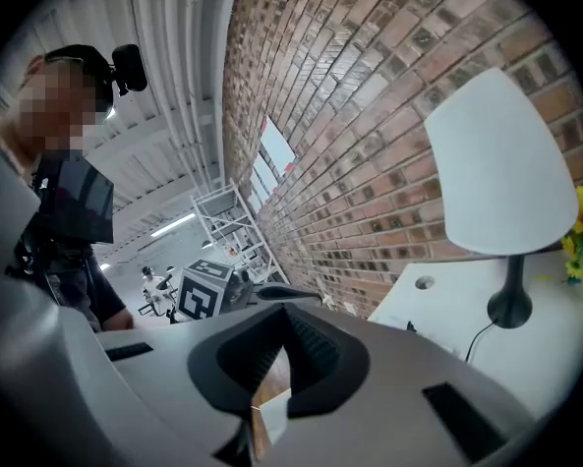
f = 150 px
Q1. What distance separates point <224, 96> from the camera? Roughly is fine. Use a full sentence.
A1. From the lens, point <224, 96> is about 36 inches away.

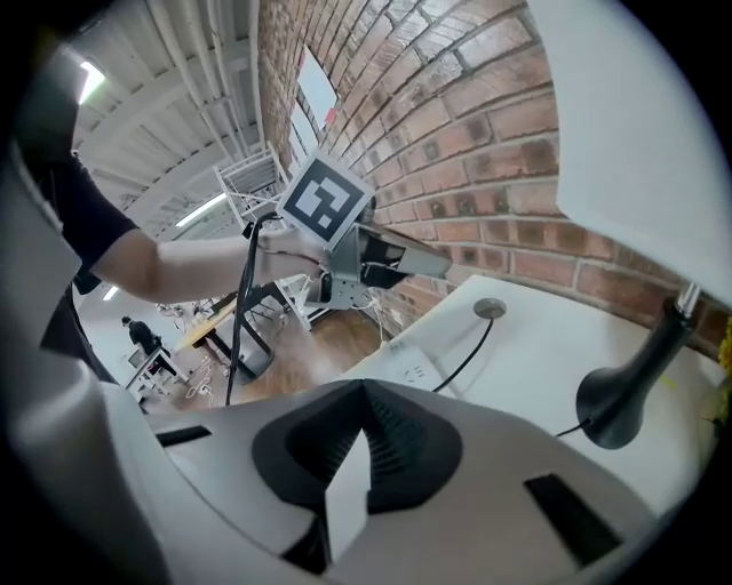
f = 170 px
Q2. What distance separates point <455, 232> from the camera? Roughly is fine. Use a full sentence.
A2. From the lens, point <455, 232> is about 14 inches away.

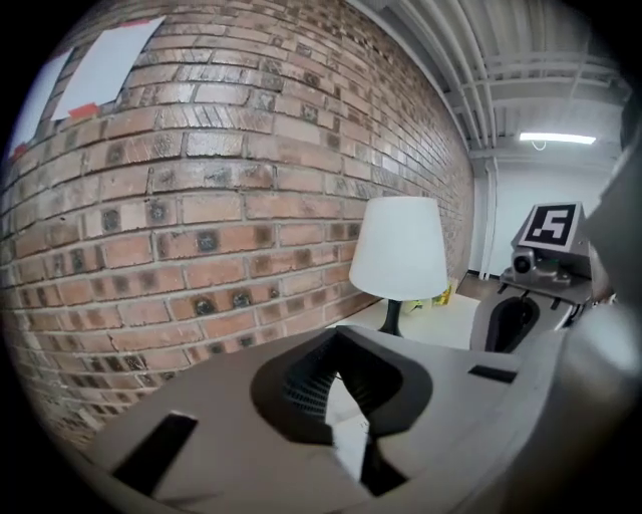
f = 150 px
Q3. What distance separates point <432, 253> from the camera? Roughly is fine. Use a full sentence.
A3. From the lens, point <432, 253> is about 9 inches away.

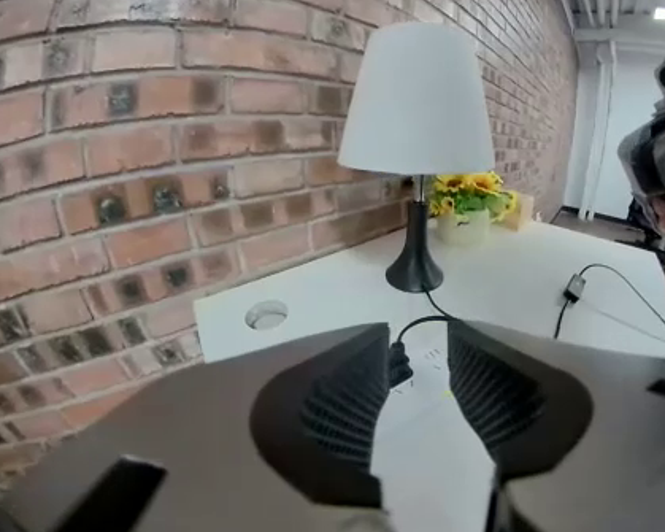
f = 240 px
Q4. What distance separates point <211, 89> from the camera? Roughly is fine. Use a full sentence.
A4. From the lens, point <211, 89> is about 10 inches away.

